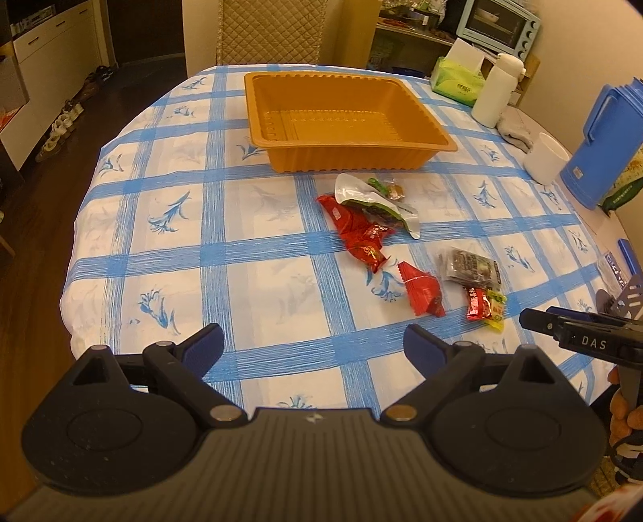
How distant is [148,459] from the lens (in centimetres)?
4.0

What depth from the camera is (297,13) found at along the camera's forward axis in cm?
90.7

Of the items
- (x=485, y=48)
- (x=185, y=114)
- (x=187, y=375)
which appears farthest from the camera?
(x=485, y=48)

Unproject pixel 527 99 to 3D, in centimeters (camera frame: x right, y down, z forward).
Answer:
(109.0, -79.3, 108.6)

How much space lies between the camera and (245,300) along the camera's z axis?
27.8cm

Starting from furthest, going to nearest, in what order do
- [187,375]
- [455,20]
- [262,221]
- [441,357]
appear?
[455,20] → [262,221] → [441,357] → [187,375]

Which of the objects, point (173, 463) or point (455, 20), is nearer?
point (173, 463)

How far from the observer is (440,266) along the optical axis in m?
0.329

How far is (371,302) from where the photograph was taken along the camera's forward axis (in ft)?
0.961

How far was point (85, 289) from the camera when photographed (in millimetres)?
254

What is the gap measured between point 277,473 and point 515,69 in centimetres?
72.0

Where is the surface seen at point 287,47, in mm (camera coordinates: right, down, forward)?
(-111, -853, 1022)

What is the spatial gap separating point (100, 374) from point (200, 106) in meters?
0.498

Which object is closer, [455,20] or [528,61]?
[455,20]

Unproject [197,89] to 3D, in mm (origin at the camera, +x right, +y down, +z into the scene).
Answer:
(-227, -321, 488)

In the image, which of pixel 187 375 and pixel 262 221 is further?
pixel 262 221

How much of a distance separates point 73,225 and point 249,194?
4.549 ft

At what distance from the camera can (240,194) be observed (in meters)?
0.348

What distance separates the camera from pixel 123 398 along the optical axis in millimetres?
56

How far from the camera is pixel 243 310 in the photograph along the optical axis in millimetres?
272

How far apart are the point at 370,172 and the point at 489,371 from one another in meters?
0.352

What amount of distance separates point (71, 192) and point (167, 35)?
6.287ft

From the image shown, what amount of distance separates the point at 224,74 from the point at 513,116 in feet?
2.607
